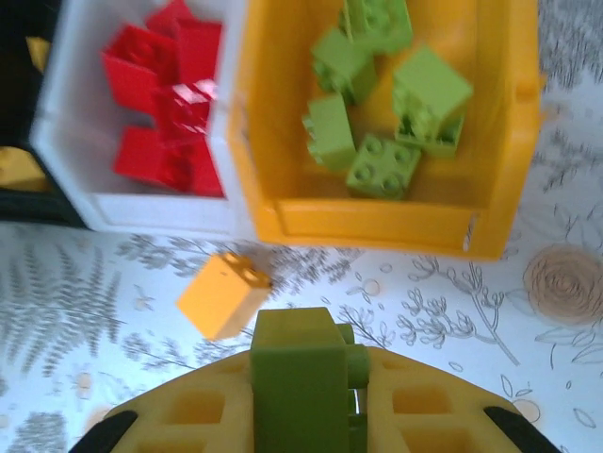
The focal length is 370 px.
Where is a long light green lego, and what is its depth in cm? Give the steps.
Pixel: (431, 93)
Opposite edges: (408, 115), (454, 69)
Size in the image = sqrt((454 - 408)**2 + (115 - 69)**2) = 65 px
Actual size ~ 2.9 cm
Depth = focal length * actual size / size in the image = 370 * 2.9 / 65 = 16.5 cm
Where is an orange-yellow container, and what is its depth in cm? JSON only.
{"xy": [457, 211], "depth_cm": 15.8}
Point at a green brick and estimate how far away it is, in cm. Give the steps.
Pixel: (332, 148)
Opposite edges: (320, 99), (337, 170)
Size in the image = sqrt((337 - 320)**2 + (170 - 99)**2) = 73 px
Actual size ~ 3.9 cm
Depth = focal length * actual size / size in the image = 370 * 3.9 / 73 = 19.8 cm
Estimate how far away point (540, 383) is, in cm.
17.7
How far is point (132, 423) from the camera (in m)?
0.059
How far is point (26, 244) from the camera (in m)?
0.297
